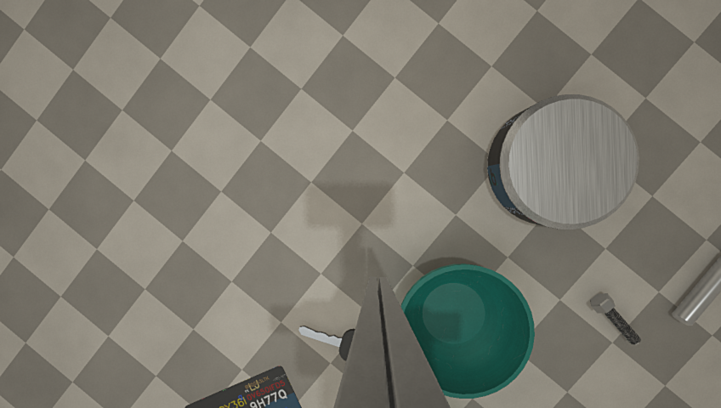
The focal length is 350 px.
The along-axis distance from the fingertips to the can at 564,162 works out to 83 mm.
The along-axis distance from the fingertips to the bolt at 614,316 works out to 73 mm.
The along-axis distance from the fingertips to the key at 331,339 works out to 84 mm.
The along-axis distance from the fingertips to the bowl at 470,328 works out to 80 mm.
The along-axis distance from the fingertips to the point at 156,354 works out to 90 mm.
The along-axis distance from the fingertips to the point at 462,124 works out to 128 mm.
